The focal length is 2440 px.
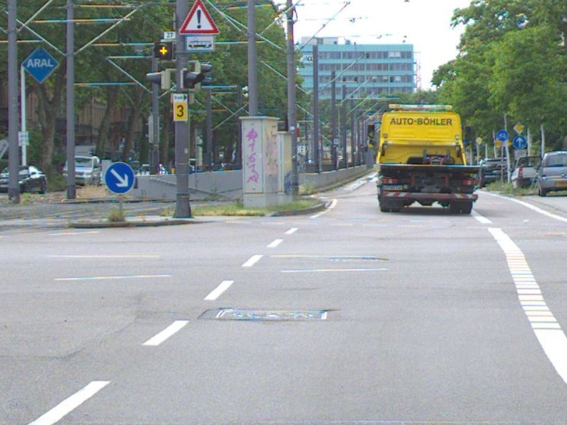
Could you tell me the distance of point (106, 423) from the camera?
13.5 metres

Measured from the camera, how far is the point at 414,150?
6634cm

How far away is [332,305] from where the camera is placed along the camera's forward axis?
2378cm

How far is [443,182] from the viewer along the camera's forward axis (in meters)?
59.5

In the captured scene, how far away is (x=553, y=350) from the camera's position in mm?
19345

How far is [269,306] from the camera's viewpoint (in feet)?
77.6

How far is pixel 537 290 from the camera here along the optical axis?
26193 millimetres

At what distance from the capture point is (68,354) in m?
17.8

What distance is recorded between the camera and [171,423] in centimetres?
1349
